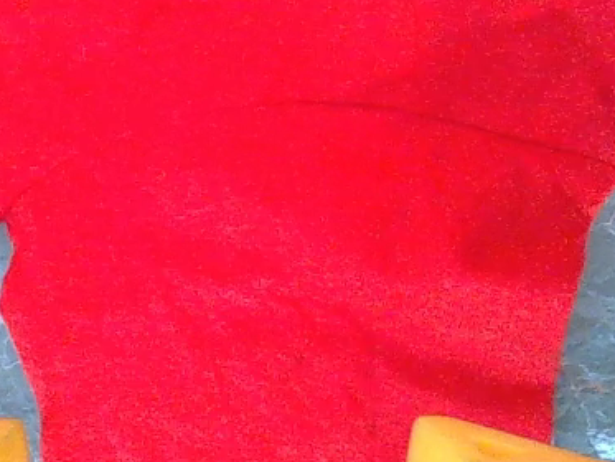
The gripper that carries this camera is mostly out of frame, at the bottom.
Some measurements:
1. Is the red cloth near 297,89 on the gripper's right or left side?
The red cloth near 297,89? right.
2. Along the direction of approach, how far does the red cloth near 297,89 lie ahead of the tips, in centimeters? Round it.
Estimated 13 cm.
